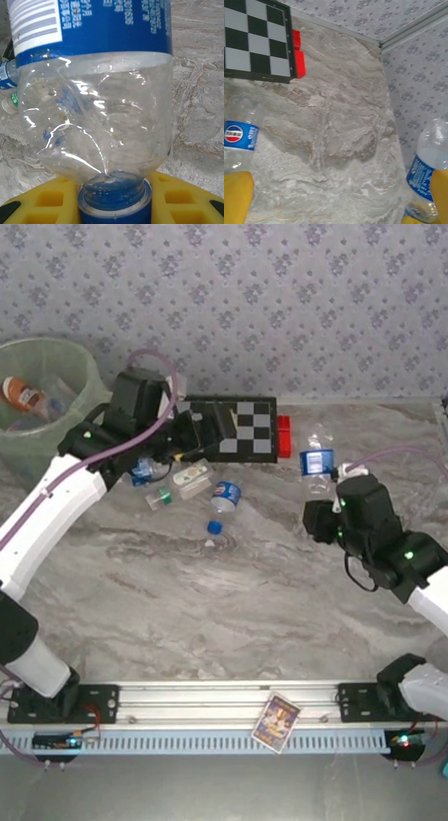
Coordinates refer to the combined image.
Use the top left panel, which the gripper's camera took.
Of the two, point (204, 22) and point (53, 26), the one nearest the camera is point (53, 26).
The estimated depth of point (8, 66) from the camera is 41.8 cm.
In this image, the depth of point (29, 33) is roughly 6.0 cm.
Point (16, 11) lies at roughly 6.3 cm from the camera.
Measured from the camera, point (139, 200) is 6.5 cm away.
In camera coordinates, point (119, 215) has a depth of 6.0 cm.
